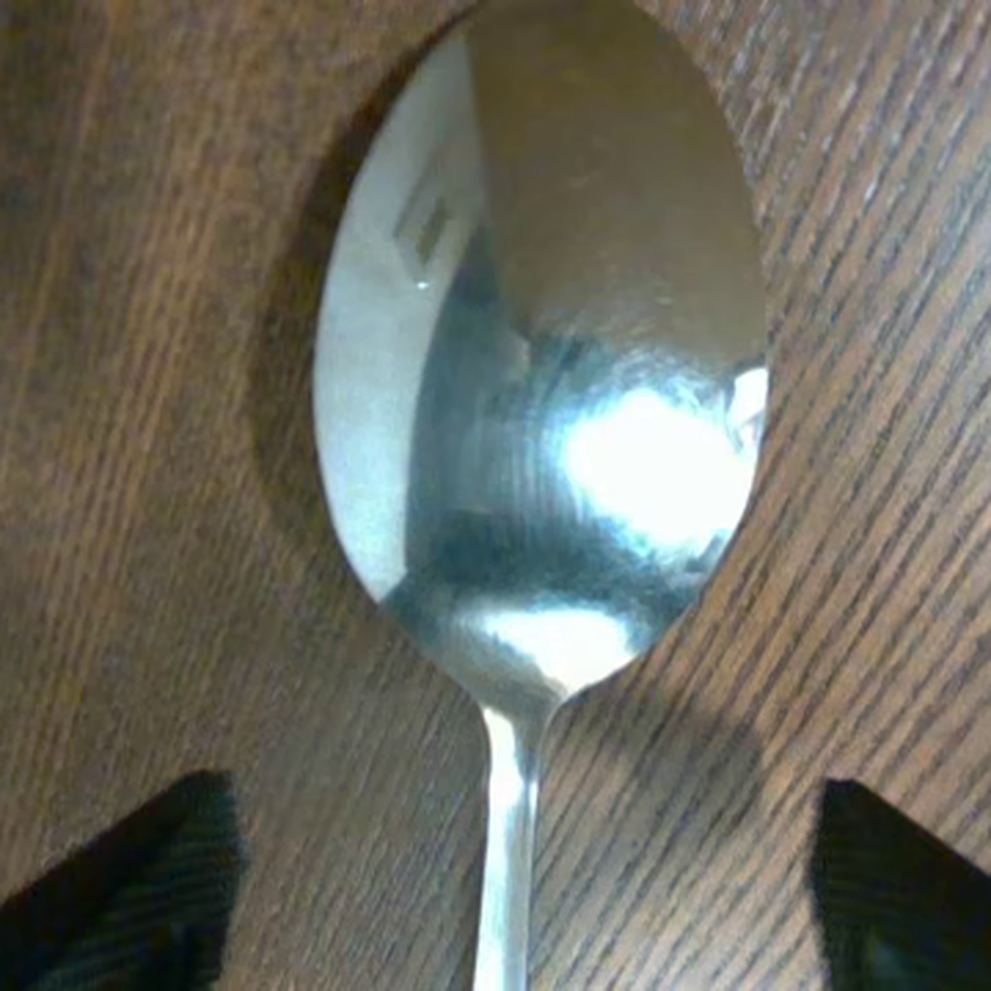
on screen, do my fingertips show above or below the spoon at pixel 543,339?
Below
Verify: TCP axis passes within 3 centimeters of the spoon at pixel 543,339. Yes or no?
No
